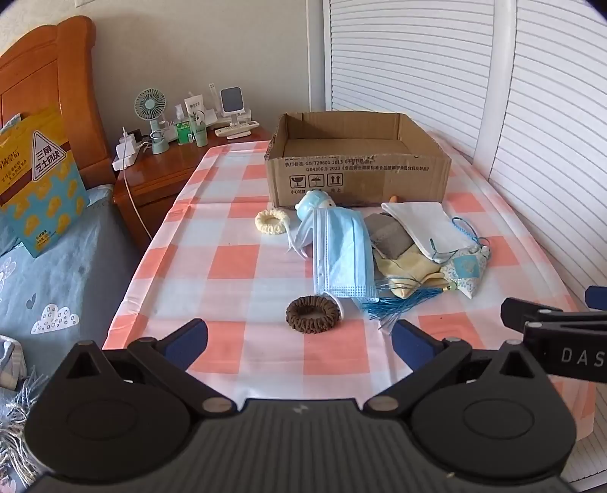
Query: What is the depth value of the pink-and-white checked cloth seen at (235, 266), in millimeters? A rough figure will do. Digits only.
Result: 320
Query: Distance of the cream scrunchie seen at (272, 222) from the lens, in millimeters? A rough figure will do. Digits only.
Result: 366
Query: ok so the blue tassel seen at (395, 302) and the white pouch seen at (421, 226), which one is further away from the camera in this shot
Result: white pouch
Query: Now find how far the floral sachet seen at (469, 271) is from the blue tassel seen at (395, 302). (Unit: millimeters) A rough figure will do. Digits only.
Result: 92
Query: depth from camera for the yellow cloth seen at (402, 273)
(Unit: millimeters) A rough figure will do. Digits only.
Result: 263
